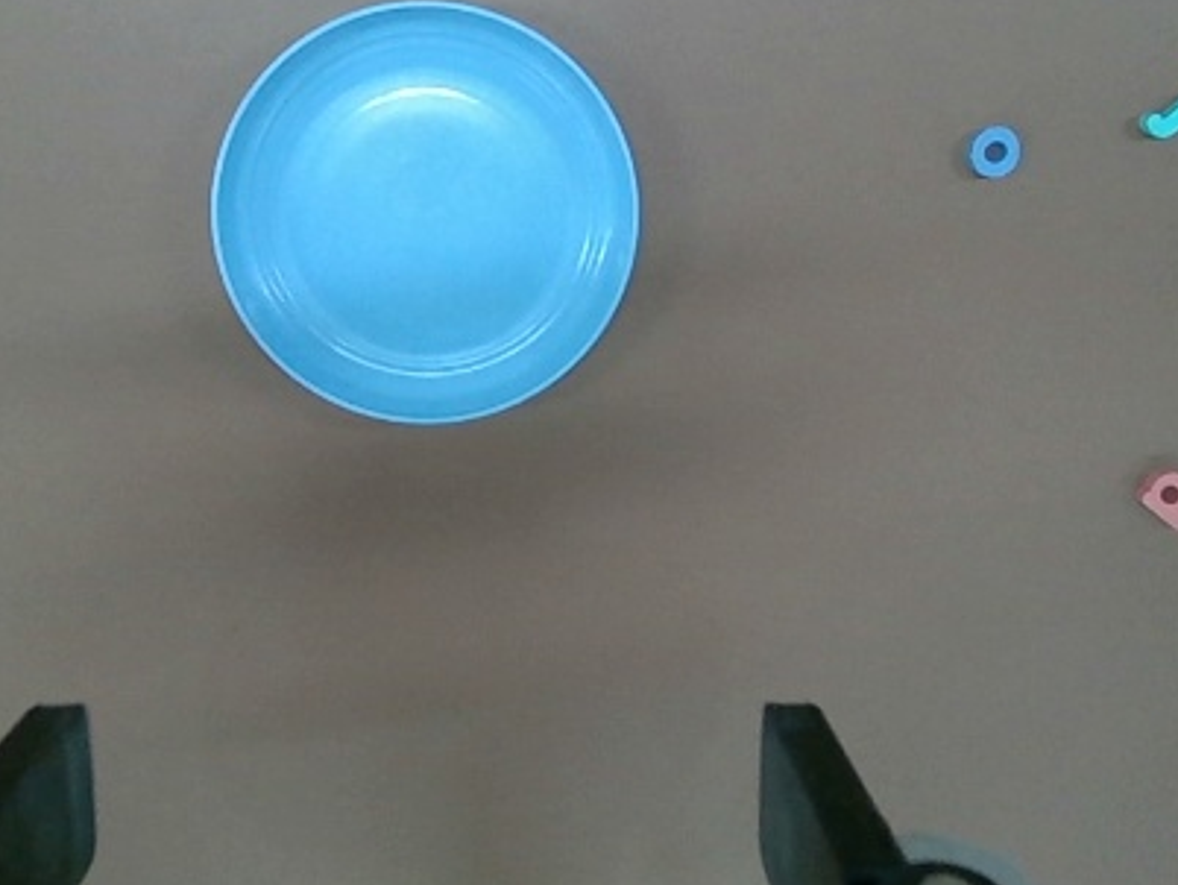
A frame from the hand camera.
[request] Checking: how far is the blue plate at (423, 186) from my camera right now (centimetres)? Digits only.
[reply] 54.2
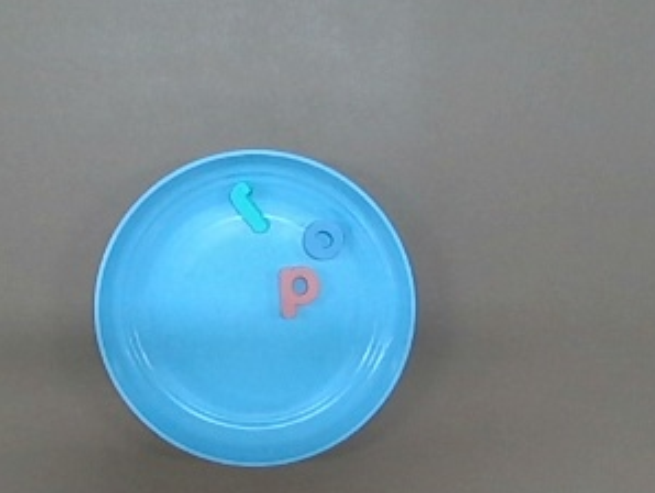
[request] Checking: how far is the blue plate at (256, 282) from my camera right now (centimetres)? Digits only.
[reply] 54.1
